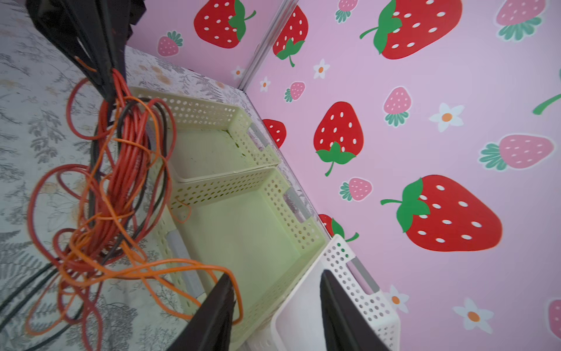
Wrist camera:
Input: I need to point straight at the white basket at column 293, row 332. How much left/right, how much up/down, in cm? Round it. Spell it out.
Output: Three centimetres to the right; thirty-one centimetres down.
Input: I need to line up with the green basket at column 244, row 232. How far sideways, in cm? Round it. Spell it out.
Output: Seven centimetres to the left.
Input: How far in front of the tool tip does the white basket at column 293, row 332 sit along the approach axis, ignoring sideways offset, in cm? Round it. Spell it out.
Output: Thirteen centimetres.
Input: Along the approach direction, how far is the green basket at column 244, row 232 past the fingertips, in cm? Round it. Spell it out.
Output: Twenty-six centimetres.
